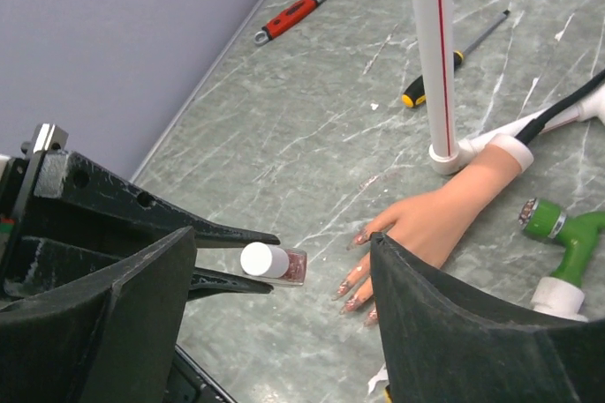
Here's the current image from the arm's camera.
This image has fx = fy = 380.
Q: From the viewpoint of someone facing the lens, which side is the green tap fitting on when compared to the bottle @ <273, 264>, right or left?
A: left
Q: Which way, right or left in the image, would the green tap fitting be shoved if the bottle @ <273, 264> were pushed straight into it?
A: right
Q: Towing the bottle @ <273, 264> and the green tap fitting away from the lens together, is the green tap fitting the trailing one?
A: no
